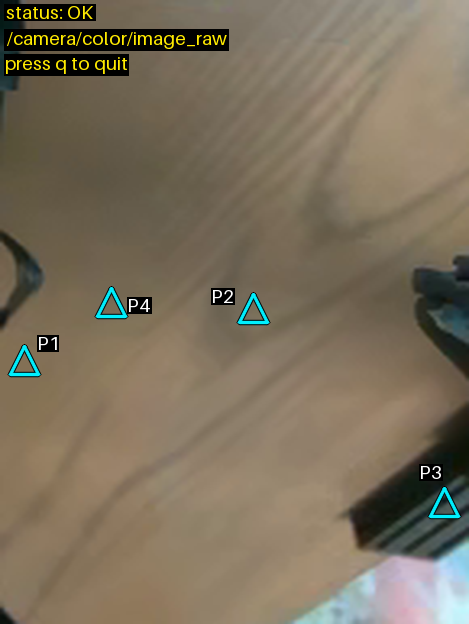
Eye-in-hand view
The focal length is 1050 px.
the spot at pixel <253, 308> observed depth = 0.516 m
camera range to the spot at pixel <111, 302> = 0.497 m
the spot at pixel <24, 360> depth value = 0.530 m
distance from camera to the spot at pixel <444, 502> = 0.659 m
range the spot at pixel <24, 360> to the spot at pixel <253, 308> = 0.116 m
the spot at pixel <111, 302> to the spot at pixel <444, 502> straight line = 0.261 m
